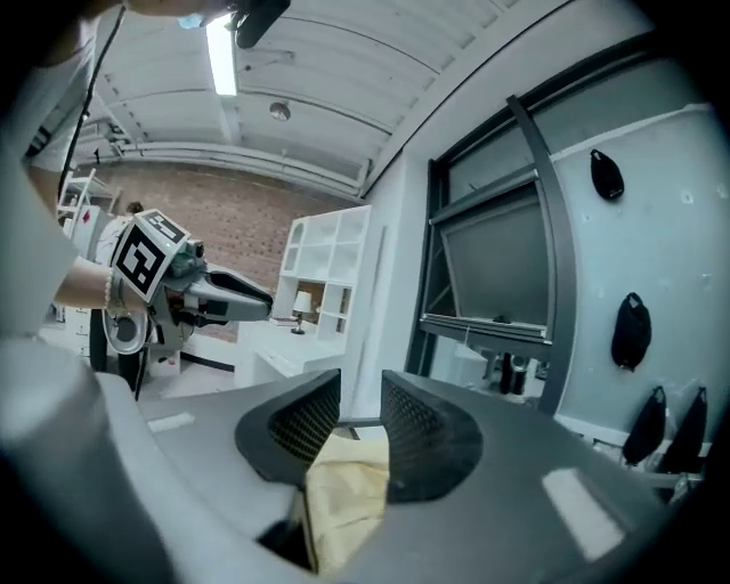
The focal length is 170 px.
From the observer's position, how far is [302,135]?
1.583 metres

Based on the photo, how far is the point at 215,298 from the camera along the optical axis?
0.163m

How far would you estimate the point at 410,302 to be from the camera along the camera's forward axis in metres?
1.228

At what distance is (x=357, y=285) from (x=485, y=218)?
3.203 feet

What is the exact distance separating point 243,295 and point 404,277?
3.703ft

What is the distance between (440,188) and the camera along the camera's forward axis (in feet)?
4.511

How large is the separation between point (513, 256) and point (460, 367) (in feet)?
2.600

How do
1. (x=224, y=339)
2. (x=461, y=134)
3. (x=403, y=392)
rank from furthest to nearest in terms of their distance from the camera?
(x=224, y=339)
(x=461, y=134)
(x=403, y=392)

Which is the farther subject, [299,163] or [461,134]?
[299,163]

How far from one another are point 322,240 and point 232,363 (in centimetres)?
176.7

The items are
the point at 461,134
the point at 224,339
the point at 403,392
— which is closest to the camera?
the point at 403,392

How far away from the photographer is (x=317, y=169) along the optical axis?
1.732 m

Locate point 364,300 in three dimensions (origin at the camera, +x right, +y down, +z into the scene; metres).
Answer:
(0.026, 0.134, 1.306)

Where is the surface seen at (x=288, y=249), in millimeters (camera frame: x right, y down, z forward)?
(-758, -351, 1697)

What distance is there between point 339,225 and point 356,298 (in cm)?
64.7

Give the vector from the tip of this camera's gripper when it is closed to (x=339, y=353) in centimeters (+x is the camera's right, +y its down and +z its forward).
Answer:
(-14.1, 42.5, 101.4)

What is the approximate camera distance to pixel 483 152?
1000mm

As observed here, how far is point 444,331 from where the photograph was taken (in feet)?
3.202

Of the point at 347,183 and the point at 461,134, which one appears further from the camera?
the point at 347,183

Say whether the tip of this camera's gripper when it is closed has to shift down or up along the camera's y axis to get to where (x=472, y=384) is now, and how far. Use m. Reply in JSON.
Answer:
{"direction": "down", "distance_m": 0.601}

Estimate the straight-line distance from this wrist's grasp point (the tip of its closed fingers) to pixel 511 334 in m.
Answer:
0.840

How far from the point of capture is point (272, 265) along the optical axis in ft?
6.220

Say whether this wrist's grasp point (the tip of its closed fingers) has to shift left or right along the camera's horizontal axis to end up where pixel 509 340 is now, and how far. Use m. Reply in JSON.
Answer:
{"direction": "right", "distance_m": 0.655}

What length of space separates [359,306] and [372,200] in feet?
4.548

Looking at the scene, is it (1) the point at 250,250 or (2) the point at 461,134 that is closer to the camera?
(2) the point at 461,134

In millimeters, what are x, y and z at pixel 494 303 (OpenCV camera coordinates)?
(853, 134, 938)

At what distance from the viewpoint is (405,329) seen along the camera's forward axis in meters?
1.205
